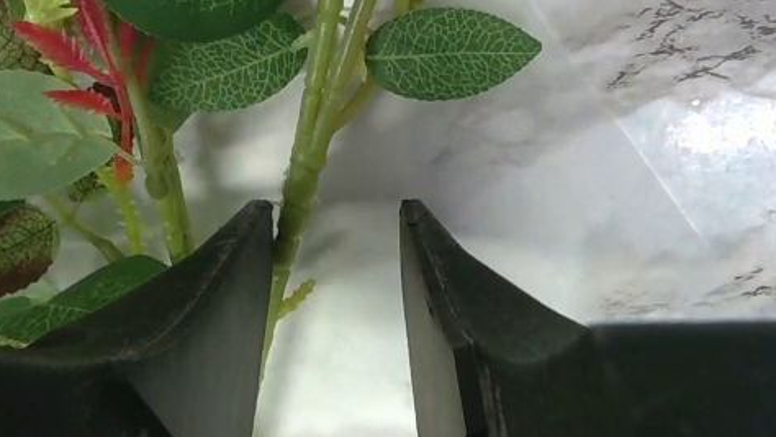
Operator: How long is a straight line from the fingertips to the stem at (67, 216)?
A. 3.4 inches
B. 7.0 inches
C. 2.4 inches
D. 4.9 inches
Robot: C
